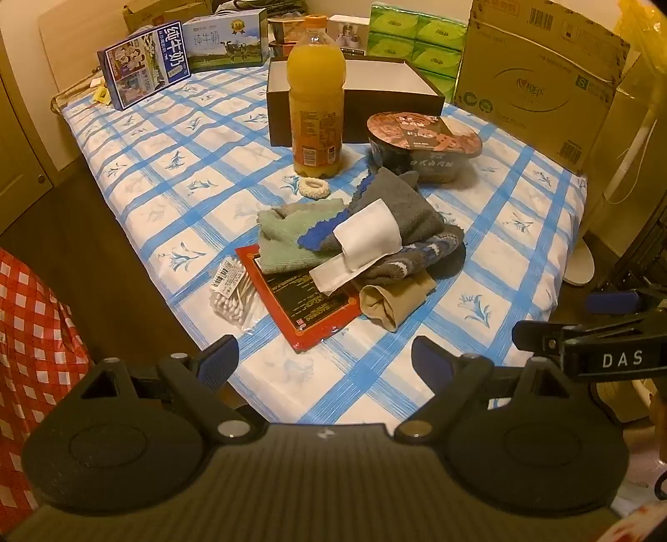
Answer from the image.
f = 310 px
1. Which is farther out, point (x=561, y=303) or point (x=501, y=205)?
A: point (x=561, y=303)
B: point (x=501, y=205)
A
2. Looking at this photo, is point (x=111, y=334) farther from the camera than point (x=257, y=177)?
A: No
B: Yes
B
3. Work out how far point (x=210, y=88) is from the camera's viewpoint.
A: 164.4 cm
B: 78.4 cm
B
